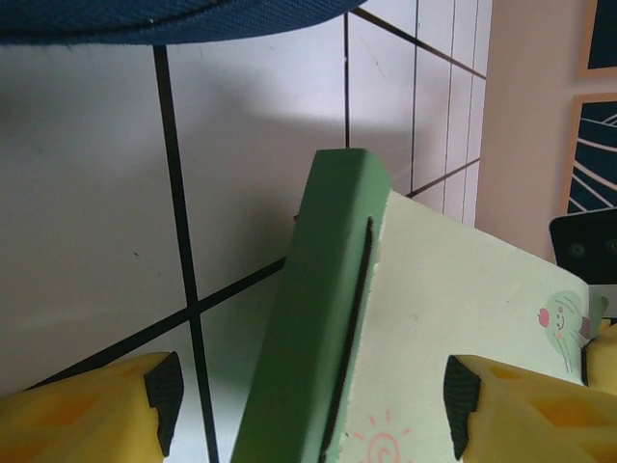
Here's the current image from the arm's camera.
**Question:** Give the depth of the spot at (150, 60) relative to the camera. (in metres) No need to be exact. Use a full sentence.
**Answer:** Along the camera's viewing axis, the spot at (150, 60) is 0.09 m out.

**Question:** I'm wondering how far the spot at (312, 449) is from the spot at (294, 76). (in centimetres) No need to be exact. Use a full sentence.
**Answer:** The vector from the spot at (294, 76) to the spot at (312, 449) has a length of 12 cm.

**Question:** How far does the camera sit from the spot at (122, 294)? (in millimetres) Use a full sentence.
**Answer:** The distance from the camera to the spot at (122, 294) is 90 mm.

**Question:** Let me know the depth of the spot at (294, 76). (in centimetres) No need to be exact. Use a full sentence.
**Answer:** Looking through the camera, the spot at (294, 76) is about 14 cm away.

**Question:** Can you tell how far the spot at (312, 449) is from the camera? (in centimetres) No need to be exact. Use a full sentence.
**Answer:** The spot at (312, 449) lies at roughly 8 cm from the camera.

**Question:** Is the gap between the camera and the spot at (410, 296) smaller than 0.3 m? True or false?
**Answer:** True.

